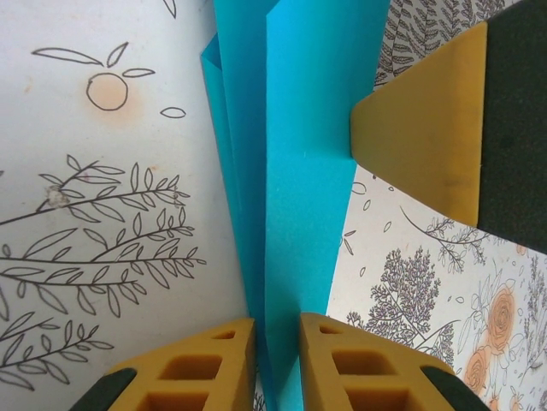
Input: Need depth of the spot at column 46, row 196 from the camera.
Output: 6.6 centimetres
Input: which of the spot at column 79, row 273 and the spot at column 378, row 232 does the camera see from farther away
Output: the spot at column 378, row 232
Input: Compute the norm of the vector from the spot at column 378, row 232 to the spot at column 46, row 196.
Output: 10.7 centimetres
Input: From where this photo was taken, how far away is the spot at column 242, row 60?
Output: 7.7 centimetres
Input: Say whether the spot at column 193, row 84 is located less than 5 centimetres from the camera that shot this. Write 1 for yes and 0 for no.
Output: 0
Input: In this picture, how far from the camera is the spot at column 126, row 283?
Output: 7.6 centimetres
